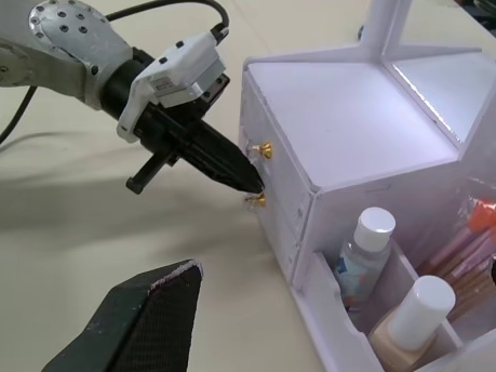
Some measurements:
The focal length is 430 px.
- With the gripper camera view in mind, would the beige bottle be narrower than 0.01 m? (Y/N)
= N.
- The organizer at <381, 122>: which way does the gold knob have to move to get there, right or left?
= right
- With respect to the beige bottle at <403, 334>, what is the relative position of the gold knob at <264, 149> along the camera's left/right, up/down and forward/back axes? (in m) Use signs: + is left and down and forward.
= (0.089, -0.122, 0.077)
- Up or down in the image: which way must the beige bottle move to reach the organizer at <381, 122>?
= up
